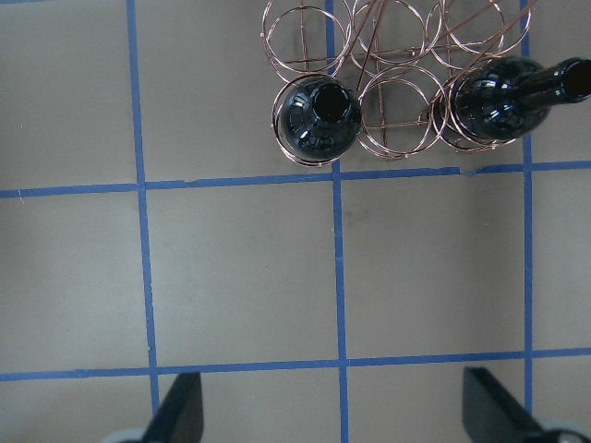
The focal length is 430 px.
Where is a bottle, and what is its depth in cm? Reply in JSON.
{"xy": [320, 111], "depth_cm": 27.6}
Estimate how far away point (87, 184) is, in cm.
53.5
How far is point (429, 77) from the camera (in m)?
0.523
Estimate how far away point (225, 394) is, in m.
0.553
